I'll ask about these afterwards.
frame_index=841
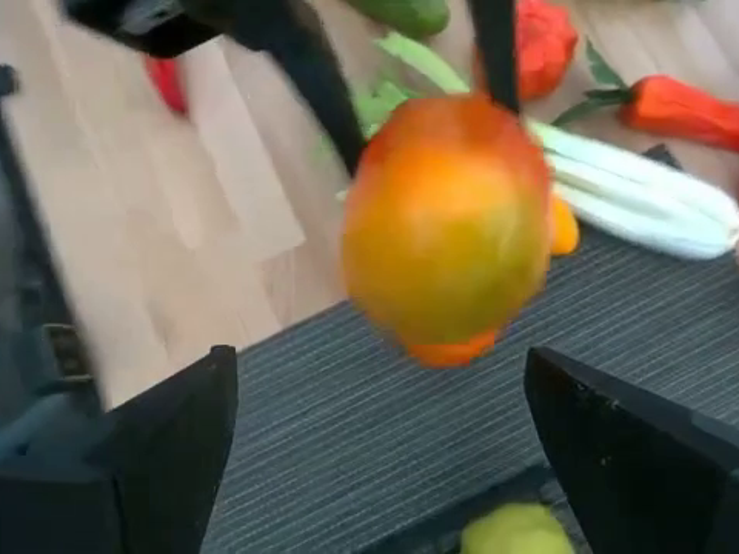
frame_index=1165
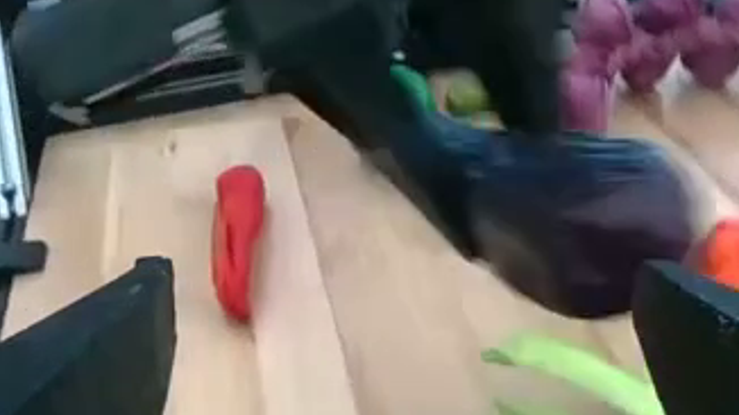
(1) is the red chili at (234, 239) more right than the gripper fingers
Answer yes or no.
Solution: No.
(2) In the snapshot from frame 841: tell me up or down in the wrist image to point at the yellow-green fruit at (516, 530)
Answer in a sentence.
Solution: In the camera picture, the jaws need to travel toward the yellow-green fruit at (516, 530) by going down.
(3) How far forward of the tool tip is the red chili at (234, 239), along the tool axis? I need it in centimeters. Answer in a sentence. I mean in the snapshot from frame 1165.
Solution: Ignoring sideways offset, the red chili at (234, 239) is ahead of the fingertips along the gripper's pointing direction by 30.9 cm.
